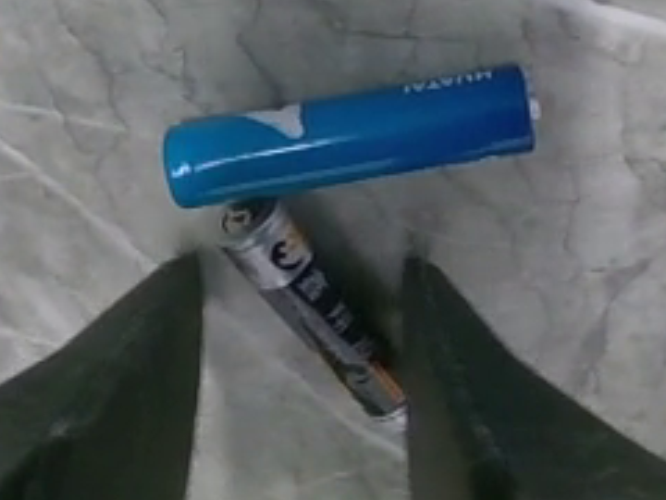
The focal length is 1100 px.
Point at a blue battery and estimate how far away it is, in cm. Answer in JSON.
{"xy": [464, 118], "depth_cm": 12.3}
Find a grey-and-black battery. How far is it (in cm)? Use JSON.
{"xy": [262, 243], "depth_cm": 13.8}
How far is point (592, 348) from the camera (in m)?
0.158
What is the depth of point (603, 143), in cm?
13.5
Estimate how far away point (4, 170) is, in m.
0.139
